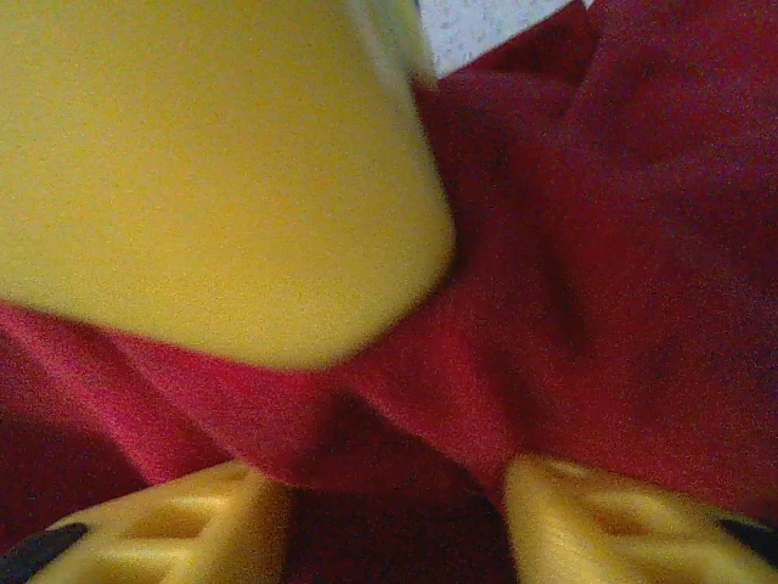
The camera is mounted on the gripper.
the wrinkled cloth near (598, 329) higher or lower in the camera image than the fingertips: higher
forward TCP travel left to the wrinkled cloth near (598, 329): 0.008 metres
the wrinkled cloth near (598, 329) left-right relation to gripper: right
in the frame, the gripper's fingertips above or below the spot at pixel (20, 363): below
